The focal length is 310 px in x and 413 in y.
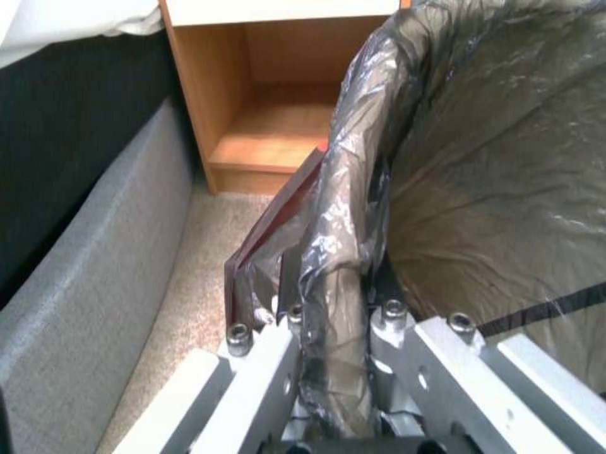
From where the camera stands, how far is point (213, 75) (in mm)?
650

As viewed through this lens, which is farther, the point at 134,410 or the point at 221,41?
the point at 221,41

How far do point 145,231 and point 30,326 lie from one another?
0.644ft

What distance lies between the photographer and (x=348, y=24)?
0.739m

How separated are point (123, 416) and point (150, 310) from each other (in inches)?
4.90

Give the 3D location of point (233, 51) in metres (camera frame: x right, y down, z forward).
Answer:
(-0.156, -0.304, 0.717)

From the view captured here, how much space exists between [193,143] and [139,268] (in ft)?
0.931

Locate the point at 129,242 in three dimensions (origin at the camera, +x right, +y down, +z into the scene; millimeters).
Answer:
(-255, 16, 464)

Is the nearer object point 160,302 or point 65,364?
point 65,364

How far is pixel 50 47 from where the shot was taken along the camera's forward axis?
0.343m

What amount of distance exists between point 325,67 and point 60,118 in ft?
1.955

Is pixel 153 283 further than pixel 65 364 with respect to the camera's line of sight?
Yes

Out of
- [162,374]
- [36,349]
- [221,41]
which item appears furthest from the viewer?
[221,41]

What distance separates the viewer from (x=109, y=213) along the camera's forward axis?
424 mm

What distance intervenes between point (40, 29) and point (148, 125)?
20.3 centimetres

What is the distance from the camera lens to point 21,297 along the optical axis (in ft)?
1.087

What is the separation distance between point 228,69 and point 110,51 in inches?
12.26

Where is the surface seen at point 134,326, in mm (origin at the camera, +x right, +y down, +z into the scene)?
(-259, 115, 482)

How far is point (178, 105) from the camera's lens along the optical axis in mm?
614

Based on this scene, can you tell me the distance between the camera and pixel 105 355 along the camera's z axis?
0.427 m

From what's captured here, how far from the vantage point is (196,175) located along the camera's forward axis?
75.1 cm

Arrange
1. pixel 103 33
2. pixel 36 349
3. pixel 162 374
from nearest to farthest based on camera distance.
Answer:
pixel 36 349 < pixel 103 33 < pixel 162 374

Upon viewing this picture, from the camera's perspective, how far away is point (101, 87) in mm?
420
